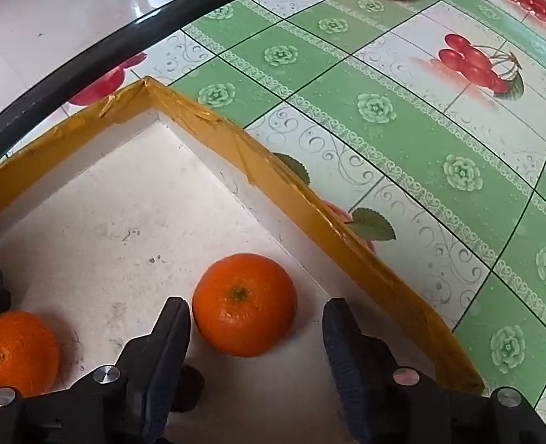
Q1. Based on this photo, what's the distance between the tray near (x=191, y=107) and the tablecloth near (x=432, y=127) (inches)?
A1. 5 inches

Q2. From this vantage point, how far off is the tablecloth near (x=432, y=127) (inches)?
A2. 7 inches

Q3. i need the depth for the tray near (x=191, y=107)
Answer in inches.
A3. 5 inches

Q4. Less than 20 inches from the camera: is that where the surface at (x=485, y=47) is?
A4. yep

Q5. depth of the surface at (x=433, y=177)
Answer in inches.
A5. 6 inches

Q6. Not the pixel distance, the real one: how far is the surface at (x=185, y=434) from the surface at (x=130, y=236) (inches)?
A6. 3 inches

